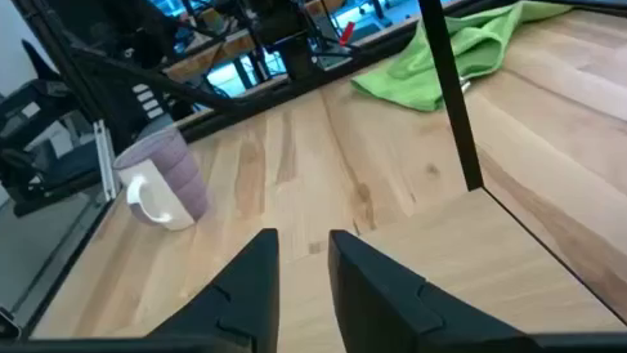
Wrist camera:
How far off is the point at <107, 299> from whoever took this picture?

Close to 42.3 centimeters.

Camera distance of the point at <482, 226>?

The point at <482, 226> sits about 25.5 centimeters away.

So how far away from us is the point at <304, 62> in this picture?

It's roughly 72.4 centimeters from the lens.

What's the depth of the point at <614, 266> in this frame?

I'd estimate 25.6 centimeters.

Distance, the point at <570, 65> to the point at <254, 347>?

51.7 centimeters or so.

Depth-wise, which is further back, the point at <254, 347> or the point at <413, 126>?

The point at <413, 126>.

